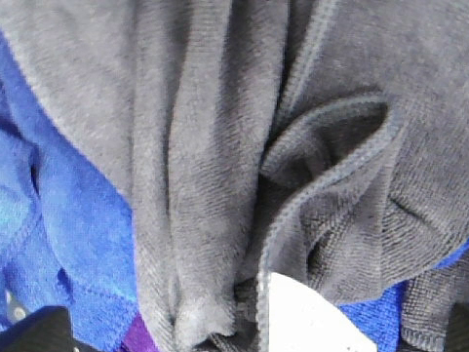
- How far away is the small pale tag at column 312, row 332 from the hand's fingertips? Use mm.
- About 24 mm straight-line.
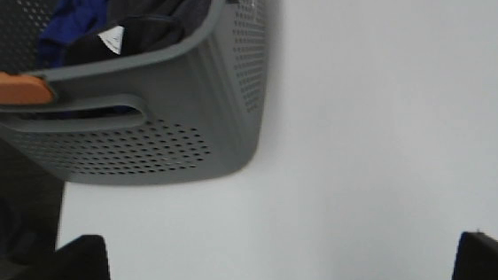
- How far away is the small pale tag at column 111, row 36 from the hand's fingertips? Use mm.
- About 373 mm straight-line.
